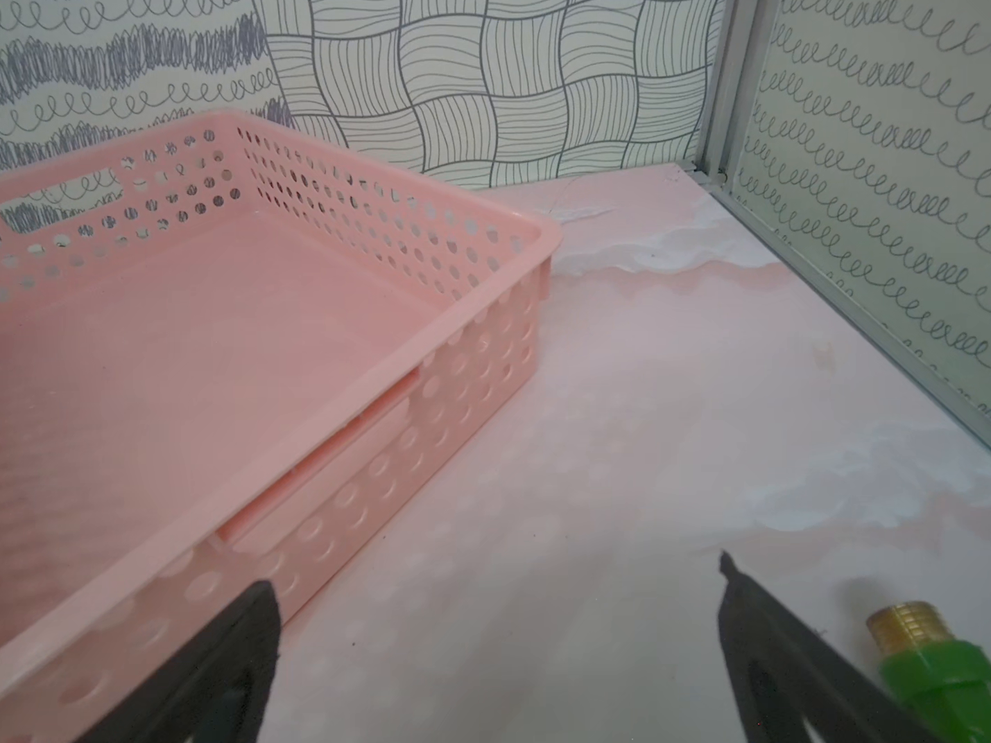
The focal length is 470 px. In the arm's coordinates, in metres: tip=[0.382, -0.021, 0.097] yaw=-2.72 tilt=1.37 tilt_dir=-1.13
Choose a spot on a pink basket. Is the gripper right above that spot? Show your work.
Pink basket: at (152, 398)
Going straight down, the gripper lands at: (515, 742)
Gap right in the image ≈ -0.197 m
Gap up in the image ≈ 0.139 m
Image right, in the arm's axes = (cos(yaw), sin(yaw)) = (cos(-2.72), sin(-2.72)) = (-0.912, -0.409)
Image up, in the arm's axes = (-sin(yaw), cos(yaw)) = (0.409, -0.912)
Move = gap right * image right + gap up * image up = -0.197 * (-0.912, -0.409) + 0.139 * (0.409, -0.912) = (0.237, -0.046) m
Target = tip + move = (0.382, -0.021) + (0.237, -0.046) = (0.619, -0.067) m
Length of the move = sqrt(0.237^2 + (-0.046)^2) = 0.241 m
Lined up (within 0.02 m)? 0.241 >= 0.02, so no
